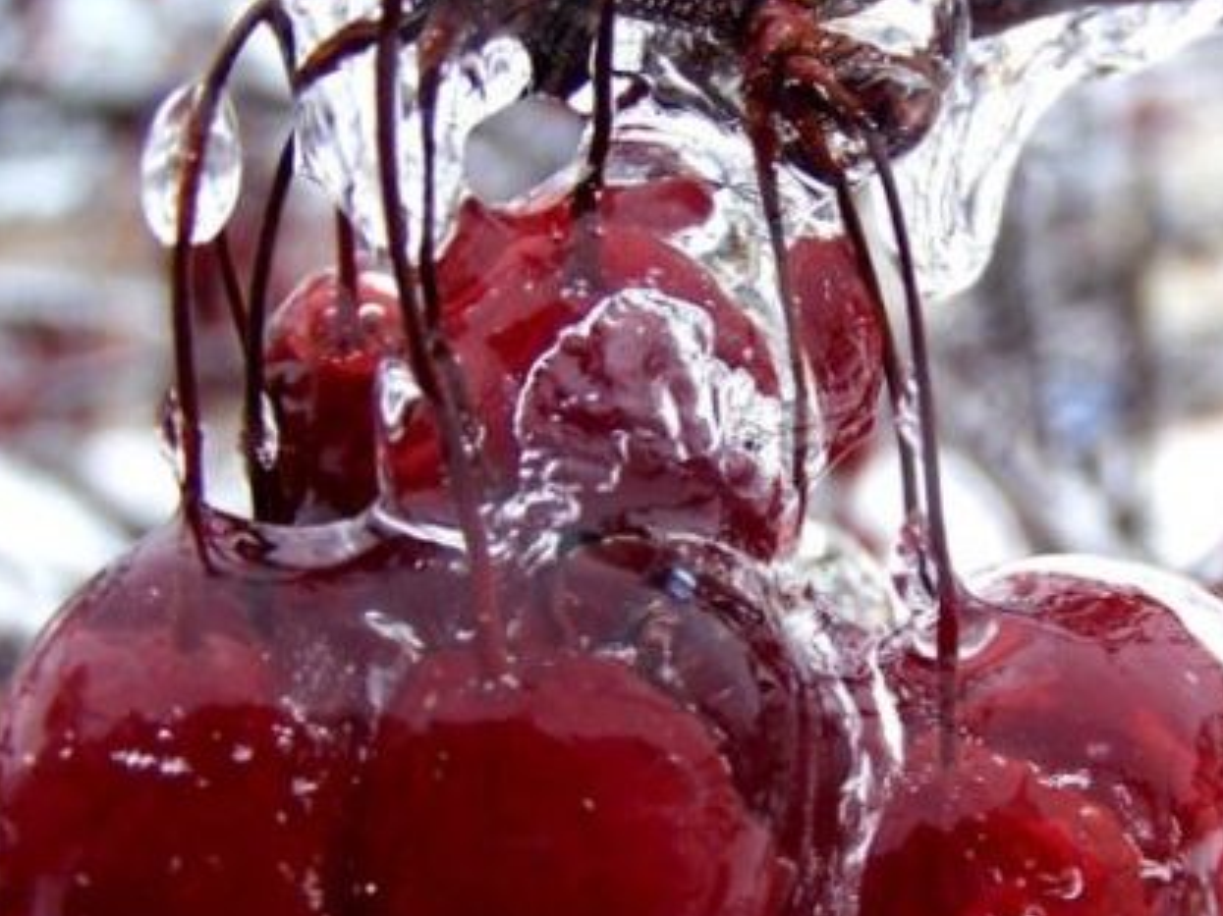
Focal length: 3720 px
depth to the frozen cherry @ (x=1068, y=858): 96 mm
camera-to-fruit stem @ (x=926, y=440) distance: 100 mm
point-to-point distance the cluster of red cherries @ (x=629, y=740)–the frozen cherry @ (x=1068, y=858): 13 mm
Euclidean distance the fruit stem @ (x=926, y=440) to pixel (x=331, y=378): 17 mm
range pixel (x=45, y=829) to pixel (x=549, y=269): 20 mm
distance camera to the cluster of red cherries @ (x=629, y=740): 91 mm
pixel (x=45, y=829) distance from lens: 91 mm
